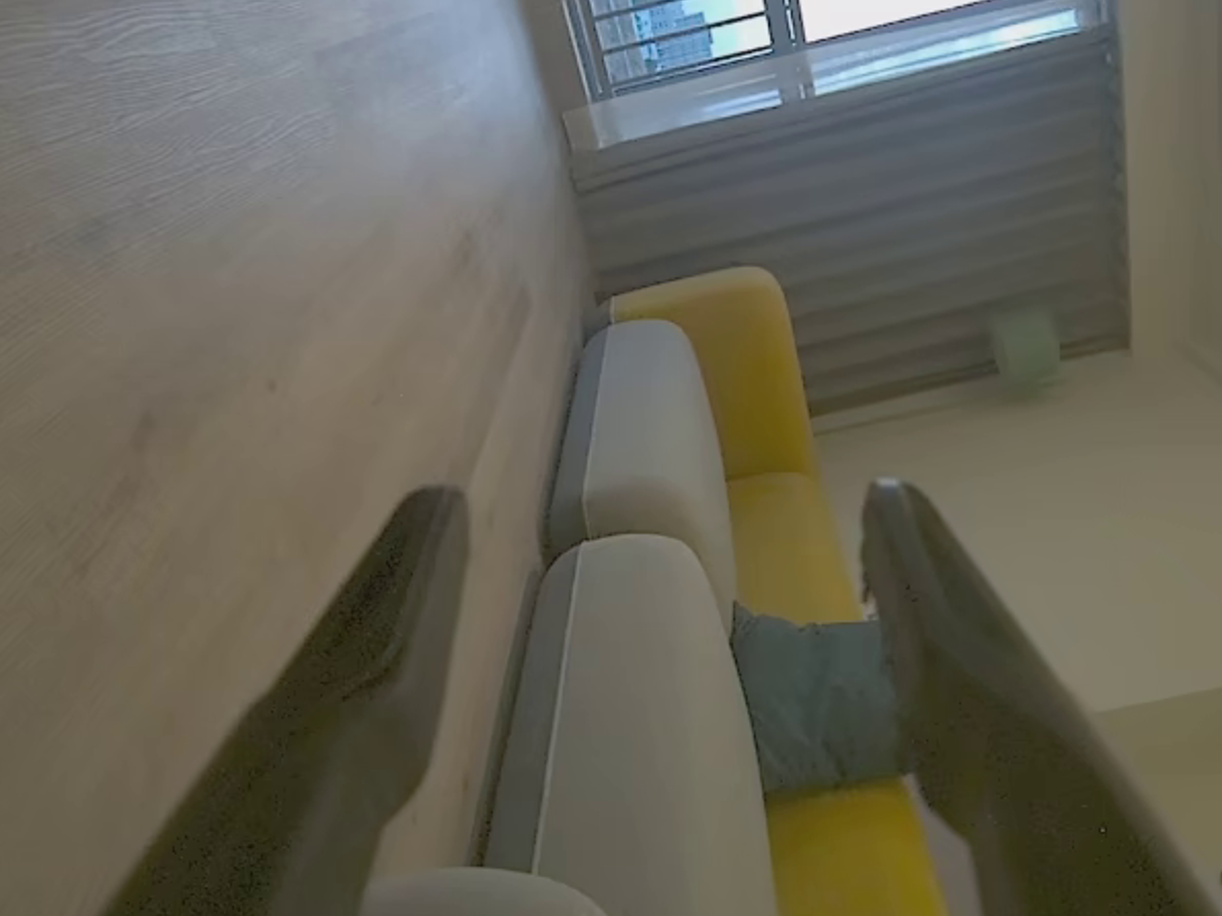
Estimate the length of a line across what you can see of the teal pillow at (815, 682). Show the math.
Actual span ≈ 35.8 cm
Opposite edges: (805, 625), (835, 786)
Span in pixels = √((835 - 805)² + (786 - 625)²) = 164 px
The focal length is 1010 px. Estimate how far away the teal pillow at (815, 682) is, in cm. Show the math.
Depth = focal length × actual span / span in pixels = 1010 × 35.8 / 164 = 220.5 cm
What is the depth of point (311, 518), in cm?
113.1
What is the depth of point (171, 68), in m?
1.03
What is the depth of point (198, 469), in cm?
92.7
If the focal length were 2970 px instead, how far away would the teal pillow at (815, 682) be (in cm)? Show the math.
Depth = focal length × actual span / span in pixels = 2970 × 35.8 / 164 = 648.3 cm
